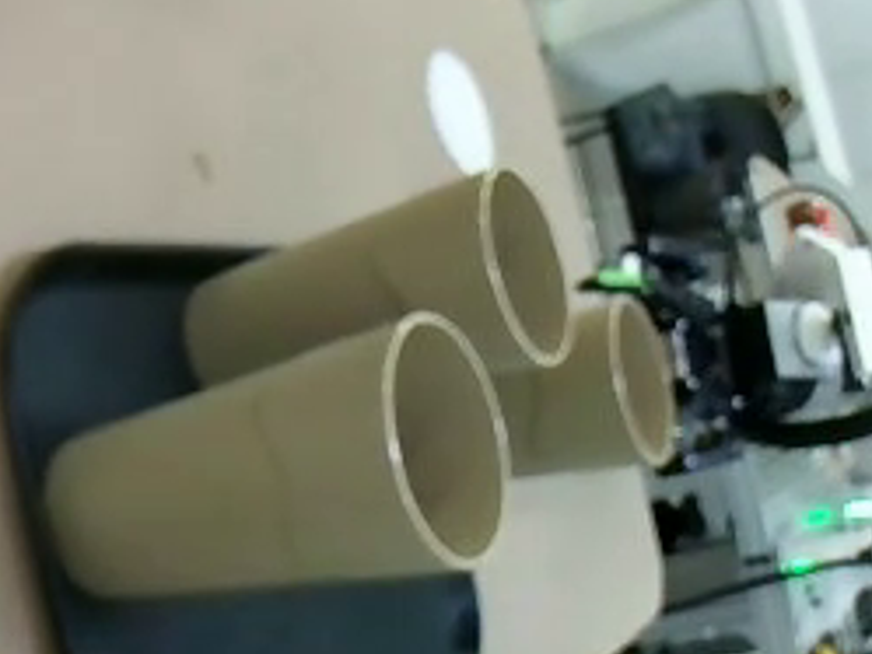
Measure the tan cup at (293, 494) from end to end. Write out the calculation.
Actual size ≈ 16.9 cm
Endpoints: (71, 574), (499, 420)
Apparent size = √((499 - 71)² + (574 - 420)²) = 455 px
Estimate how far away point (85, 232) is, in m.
0.524
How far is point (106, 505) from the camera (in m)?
0.447
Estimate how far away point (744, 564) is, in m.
2.382
